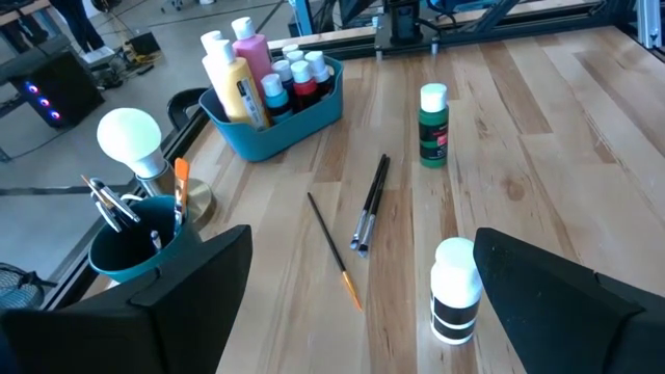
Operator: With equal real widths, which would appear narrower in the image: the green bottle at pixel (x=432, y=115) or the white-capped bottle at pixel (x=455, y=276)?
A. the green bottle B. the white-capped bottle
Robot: A
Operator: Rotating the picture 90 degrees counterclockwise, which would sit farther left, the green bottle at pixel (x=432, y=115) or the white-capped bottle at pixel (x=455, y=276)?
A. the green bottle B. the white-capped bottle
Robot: A
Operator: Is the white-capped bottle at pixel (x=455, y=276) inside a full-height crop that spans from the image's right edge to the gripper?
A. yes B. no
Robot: A
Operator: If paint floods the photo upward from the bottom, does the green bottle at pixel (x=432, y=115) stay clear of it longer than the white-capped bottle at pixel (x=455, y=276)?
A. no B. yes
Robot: B
